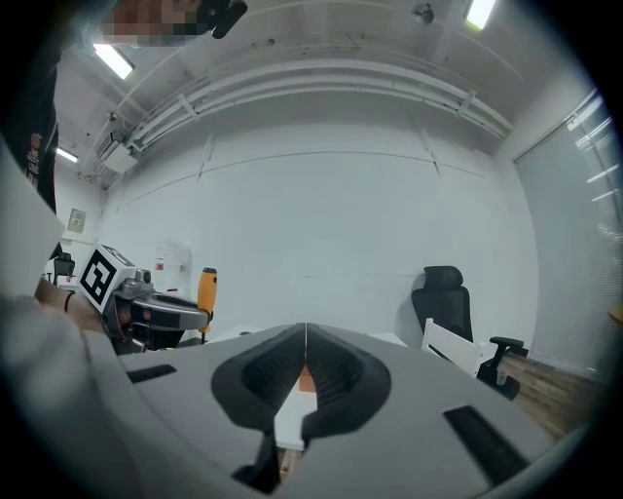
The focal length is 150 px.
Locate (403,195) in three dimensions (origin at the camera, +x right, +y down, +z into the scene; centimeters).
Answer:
(76.8, -45.1, 107.0)

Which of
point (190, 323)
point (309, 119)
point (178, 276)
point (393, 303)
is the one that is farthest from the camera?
point (309, 119)

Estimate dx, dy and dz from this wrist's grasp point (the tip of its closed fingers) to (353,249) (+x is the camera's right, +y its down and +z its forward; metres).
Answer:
(0.313, -0.056, 0.931)

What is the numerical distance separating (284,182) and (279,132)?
0.697 m

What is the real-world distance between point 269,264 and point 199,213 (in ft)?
2.990

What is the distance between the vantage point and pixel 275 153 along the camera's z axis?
1.229 m

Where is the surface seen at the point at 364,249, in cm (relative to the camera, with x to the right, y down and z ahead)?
(38.6, -0.3, 103.2)

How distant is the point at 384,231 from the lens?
3.410ft

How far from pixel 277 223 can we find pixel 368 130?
1.334m

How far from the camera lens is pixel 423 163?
1.103 metres

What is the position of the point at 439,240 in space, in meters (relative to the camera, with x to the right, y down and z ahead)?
(1.060, -0.076, 0.990)

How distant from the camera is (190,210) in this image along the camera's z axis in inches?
48.34

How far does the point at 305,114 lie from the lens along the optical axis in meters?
1.321

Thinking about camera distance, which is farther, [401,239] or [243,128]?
[243,128]

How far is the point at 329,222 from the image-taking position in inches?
42.55

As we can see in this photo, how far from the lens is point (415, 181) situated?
108.1 centimetres

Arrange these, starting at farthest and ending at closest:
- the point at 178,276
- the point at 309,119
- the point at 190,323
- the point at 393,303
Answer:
the point at 309,119 > the point at 178,276 > the point at 393,303 > the point at 190,323

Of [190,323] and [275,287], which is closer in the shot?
[190,323]

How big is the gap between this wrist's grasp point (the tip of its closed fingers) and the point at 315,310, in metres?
0.965

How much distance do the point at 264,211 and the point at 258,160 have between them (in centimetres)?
56.1

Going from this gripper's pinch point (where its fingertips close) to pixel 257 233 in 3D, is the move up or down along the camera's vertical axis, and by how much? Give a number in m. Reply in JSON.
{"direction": "up", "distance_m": 0.179}

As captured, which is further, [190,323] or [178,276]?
[178,276]

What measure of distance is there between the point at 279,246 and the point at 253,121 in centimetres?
161.0

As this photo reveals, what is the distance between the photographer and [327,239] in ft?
3.489

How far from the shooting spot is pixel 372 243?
1.034 meters

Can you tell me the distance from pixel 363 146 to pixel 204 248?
172.3cm

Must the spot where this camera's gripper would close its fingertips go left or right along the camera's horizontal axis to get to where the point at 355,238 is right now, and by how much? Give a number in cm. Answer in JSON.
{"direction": "right", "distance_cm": 33.2}
